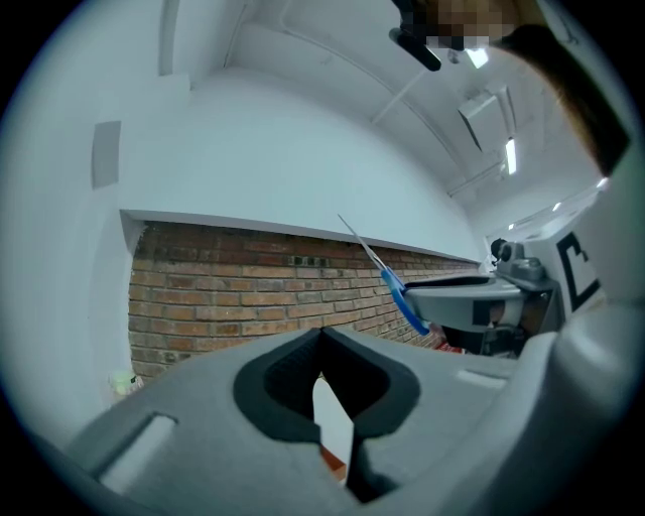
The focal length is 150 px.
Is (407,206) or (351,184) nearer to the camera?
(351,184)

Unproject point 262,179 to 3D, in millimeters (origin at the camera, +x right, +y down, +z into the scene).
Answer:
(-246, -318, 579)

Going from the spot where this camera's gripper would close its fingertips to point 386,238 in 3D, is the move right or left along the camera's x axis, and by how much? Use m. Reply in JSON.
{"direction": "right", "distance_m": 0.389}

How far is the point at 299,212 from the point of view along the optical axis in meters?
0.626

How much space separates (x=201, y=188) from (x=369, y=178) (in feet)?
3.257

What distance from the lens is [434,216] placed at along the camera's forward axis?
151.6 centimetres

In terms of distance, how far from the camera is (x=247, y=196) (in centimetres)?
53.1

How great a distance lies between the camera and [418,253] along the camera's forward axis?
52.33 inches

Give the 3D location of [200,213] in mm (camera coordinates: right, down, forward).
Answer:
(-413, -145, 431)

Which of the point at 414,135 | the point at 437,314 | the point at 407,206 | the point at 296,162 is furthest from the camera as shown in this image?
the point at 414,135

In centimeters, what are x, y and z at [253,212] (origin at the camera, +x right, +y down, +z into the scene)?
(-25.1, -16.1, 52.8)

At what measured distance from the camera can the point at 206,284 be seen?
0.505 meters

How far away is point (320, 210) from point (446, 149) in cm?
275.1

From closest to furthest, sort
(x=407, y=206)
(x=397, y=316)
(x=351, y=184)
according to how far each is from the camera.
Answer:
(x=351, y=184) < (x=397, y=316) < (x=407, y=206)

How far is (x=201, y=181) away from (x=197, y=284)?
39.2cm

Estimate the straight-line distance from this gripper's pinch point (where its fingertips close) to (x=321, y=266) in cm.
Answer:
66.5

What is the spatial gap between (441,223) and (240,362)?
7.345 ft

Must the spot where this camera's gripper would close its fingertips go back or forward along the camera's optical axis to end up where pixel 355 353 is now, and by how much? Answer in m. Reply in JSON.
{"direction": "back", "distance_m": 0.037}

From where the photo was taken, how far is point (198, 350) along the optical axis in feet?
1.367

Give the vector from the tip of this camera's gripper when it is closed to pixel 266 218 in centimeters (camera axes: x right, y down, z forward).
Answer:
(-21.3, -19.4, 43.8)

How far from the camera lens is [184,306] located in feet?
1.450

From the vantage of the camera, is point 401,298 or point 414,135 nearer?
point 401,298

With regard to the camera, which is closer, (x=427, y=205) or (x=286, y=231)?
(x=286, y=231)

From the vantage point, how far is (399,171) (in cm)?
134.0

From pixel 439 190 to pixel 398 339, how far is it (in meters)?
2.581

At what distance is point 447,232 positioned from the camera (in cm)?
166.1

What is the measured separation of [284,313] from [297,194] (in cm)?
52.9
